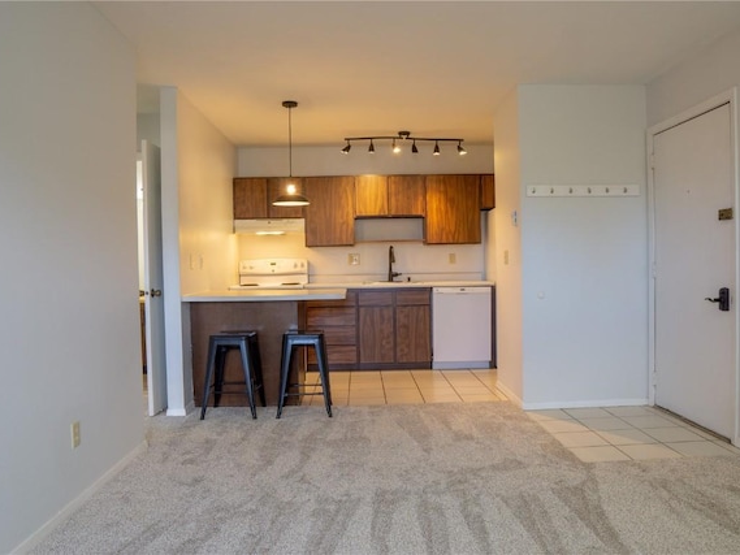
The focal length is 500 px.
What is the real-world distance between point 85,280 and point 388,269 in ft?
12.5

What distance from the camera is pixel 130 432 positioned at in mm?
2901

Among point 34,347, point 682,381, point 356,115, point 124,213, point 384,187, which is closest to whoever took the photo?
point 34,347

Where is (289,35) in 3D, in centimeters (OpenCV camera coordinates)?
(-47, -140, 290)

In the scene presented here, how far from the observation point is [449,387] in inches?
178

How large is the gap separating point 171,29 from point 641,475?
3513 millimetres

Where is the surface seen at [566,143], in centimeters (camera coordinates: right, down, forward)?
(150, -102, 376)

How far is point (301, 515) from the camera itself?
2.22m

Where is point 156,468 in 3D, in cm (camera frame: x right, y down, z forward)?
(-118, 106, 279)

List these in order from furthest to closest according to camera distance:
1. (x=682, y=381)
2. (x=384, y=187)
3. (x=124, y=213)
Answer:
(x=384, y=187)
(x=682, y=381)
(x=124, y=213)

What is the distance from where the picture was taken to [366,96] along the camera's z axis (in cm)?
396

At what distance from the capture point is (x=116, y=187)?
2776 mm

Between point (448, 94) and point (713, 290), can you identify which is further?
point (448, 94)

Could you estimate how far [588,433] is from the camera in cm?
323

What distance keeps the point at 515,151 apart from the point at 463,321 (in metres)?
2.06

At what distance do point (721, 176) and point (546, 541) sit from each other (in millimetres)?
2451

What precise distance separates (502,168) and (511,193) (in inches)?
12.9

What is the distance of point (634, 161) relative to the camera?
149 inches

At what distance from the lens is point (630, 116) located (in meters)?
3.79

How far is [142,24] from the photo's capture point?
2.78 meters

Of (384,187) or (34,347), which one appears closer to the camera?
(34,347)

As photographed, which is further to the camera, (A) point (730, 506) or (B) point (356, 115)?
(B) point (356, 115)

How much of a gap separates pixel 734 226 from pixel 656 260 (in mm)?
819
